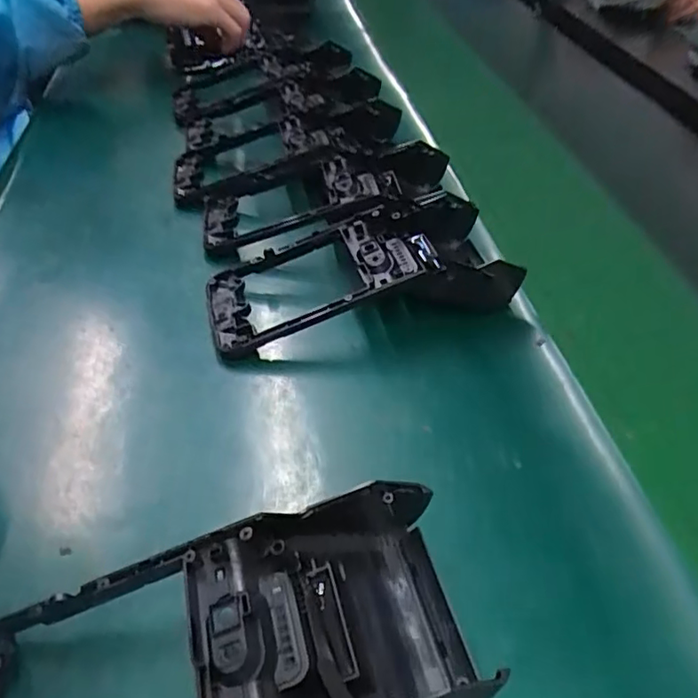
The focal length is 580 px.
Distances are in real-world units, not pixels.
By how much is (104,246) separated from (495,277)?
0.889ft

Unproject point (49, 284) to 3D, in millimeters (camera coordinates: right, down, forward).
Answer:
(-193, -41, 372)

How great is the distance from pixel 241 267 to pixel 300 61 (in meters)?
0.294

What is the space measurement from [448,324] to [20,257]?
11.53 inches

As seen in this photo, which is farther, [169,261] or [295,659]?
[169,261]

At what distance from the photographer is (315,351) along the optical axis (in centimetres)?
33.1

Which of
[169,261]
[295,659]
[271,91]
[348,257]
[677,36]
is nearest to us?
[295,659]

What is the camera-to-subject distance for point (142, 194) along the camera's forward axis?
0.460 meters

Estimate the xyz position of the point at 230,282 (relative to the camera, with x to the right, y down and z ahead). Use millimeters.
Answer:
(-75, -42, 365)

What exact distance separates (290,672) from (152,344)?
205 millimetres

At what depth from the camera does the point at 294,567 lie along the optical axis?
8.30 inches

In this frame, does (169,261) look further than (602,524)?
Yes

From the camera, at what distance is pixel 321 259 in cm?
36.6

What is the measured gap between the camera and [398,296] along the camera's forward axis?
0.327m

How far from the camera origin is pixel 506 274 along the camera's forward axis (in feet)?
1.111

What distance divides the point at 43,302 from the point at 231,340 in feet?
0.423

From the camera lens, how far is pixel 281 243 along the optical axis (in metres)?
0.373

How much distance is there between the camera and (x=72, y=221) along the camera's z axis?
439 millimetres

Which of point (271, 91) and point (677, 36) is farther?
point (677, 36)

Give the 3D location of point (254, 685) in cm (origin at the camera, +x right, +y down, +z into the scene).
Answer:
(-3.0, 10.7, 18.5)

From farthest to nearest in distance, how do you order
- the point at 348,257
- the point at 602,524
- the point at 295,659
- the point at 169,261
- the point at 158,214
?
the point at 158,214 > the point at 169,261 > the point at 348,257 > the point at 602,524 > the point at 295,659

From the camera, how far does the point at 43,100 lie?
0.620 meters
